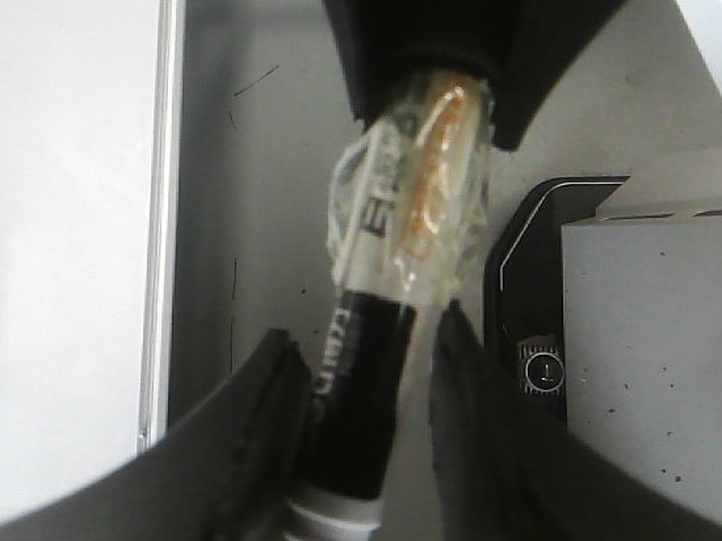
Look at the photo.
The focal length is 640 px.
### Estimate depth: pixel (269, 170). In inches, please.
41.6 inches.

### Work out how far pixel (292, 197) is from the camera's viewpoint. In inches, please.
41.3 inches.

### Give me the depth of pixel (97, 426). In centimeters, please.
35.1 centimeters.

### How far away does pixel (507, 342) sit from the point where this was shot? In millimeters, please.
883 millimeters.

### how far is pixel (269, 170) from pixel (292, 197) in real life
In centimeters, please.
6.1 centimeters.

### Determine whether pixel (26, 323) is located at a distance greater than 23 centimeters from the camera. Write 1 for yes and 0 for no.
1

